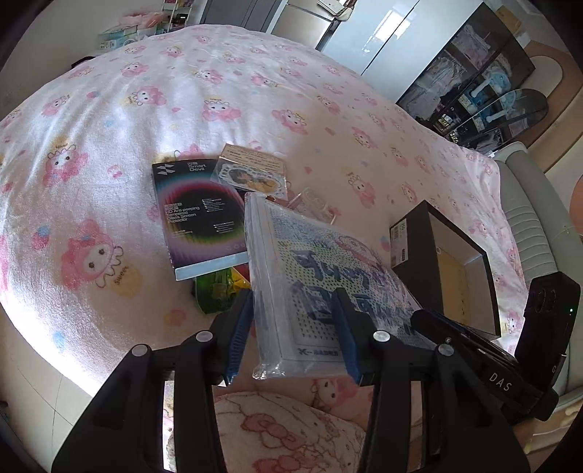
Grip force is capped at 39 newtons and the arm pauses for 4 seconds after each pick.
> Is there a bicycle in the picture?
No, there is no bicycle in the picture.
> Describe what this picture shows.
A black gripper reaches over a pale sheet with pink cartoon prints, where a plastic-wrapped item, some flat items and an open box lie.
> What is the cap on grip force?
39 newtons
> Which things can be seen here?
A patterned sheet, an open dark box, a clear plastic-wrapped item, a dark flat item, a green packet and black gripper fingers are in view.
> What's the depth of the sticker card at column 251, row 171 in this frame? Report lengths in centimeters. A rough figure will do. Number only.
33
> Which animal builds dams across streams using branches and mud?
The beaver builds dams using branches and mud.
